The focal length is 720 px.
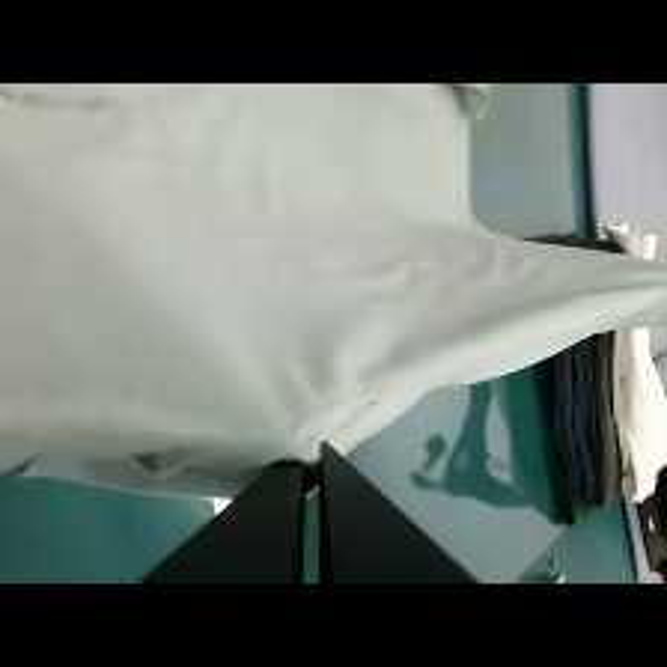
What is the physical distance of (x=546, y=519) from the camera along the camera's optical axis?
0.89m

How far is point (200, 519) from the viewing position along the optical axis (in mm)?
468

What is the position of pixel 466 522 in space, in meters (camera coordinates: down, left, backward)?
(0.182, -0.160, -0.734)

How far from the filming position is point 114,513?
1.374 feet

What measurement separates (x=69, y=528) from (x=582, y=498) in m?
0.71

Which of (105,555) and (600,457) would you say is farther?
(600,457)

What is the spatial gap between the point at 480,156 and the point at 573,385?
318 millimetres

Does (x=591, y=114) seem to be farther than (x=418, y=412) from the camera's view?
Yes

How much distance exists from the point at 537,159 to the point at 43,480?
739 mm

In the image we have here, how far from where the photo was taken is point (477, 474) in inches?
30.03

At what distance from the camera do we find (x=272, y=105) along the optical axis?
0.53m

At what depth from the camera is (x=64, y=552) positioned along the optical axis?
15.54 inches

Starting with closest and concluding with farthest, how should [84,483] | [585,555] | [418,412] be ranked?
[84,483] < [418,412] < [585,555]

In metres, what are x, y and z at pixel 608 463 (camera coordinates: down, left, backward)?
(0.148, -0.377, -0.903)

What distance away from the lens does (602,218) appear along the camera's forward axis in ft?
3.60

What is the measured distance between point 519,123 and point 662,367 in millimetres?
663

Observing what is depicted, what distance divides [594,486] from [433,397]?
0.34 m

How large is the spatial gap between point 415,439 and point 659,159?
1.01m

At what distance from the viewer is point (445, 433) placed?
2.343 ft

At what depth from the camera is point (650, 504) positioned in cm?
118.7

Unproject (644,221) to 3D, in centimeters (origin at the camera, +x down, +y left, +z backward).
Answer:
(-22.2, -59.7, -127.8)

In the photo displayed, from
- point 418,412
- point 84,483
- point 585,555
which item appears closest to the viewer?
point 84,483

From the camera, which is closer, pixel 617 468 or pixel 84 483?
pixel 84 483
